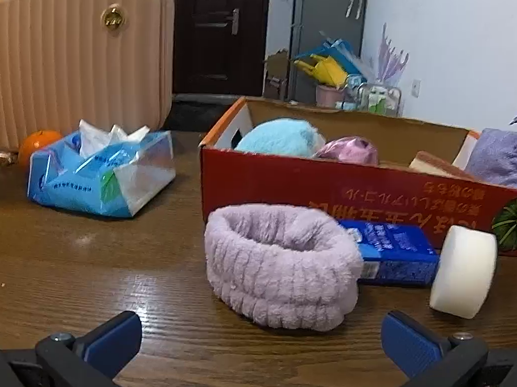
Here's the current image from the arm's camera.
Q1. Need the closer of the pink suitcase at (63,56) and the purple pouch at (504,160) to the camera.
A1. The purple pouch.

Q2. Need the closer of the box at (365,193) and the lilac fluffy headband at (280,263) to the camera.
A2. The lilac fluffy headband.

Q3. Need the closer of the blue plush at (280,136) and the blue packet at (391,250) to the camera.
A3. The blue packet.

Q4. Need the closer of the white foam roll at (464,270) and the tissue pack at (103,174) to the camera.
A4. The white foam roll.

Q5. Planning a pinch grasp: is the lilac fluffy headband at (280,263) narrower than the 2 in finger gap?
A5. Nope.

